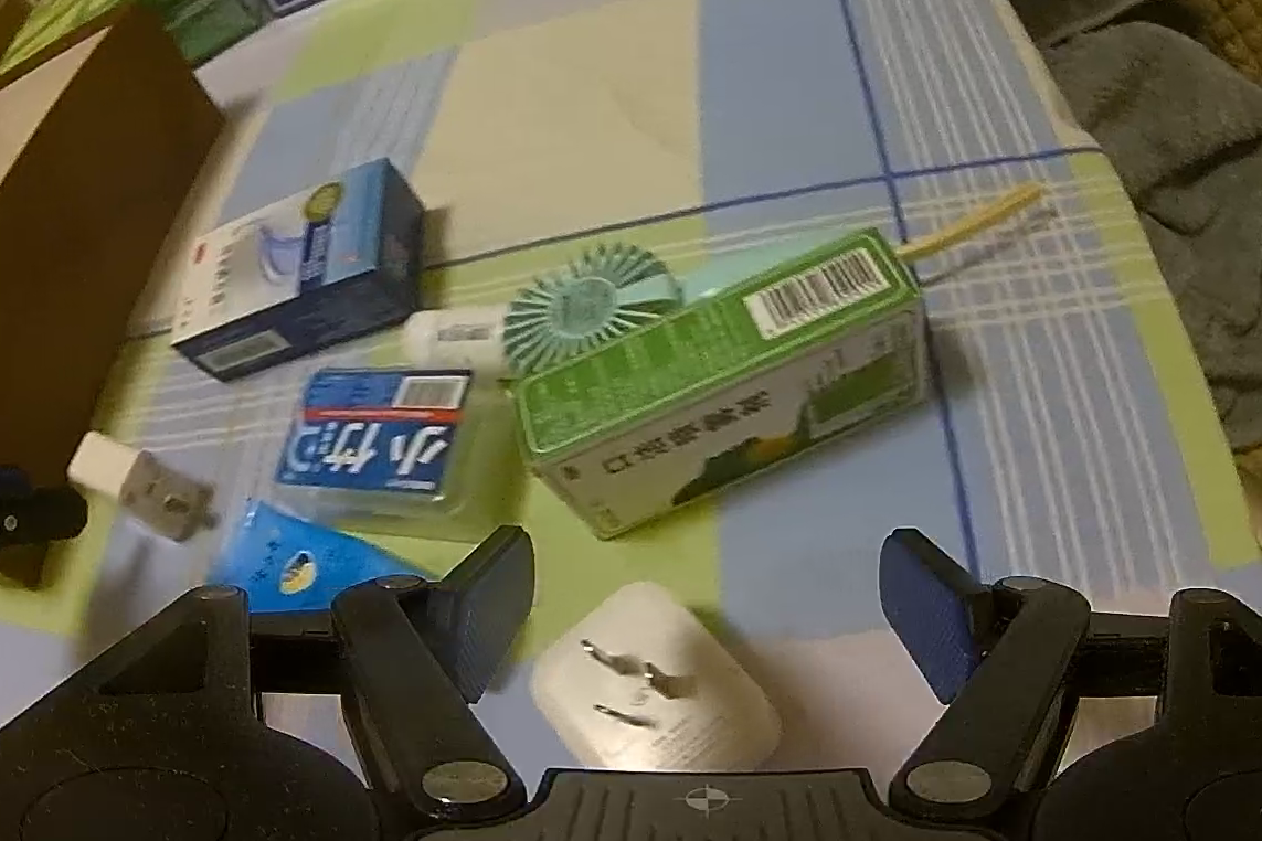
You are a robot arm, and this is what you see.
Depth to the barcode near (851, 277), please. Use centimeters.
23.0

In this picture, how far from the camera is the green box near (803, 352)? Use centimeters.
22.4

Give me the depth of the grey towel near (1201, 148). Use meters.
0.546

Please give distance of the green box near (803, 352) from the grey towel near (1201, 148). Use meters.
0.505

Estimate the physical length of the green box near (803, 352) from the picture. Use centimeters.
11.6

